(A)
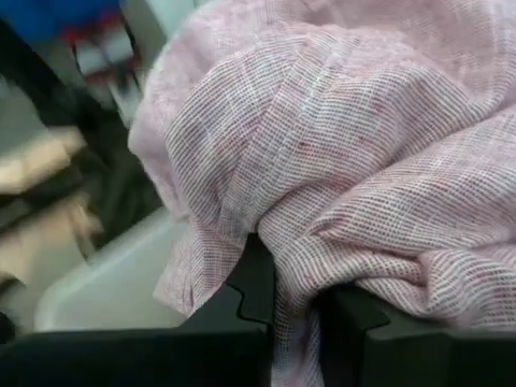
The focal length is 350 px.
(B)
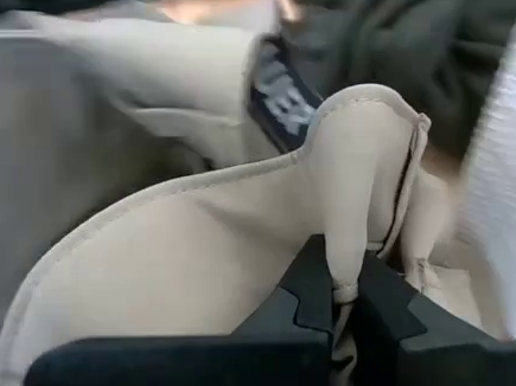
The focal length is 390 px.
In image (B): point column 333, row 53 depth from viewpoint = 0.315 meters
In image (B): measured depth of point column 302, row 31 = 0.337 meters
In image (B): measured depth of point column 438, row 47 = 0.252 meters
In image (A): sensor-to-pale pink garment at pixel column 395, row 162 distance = 0.088 meters
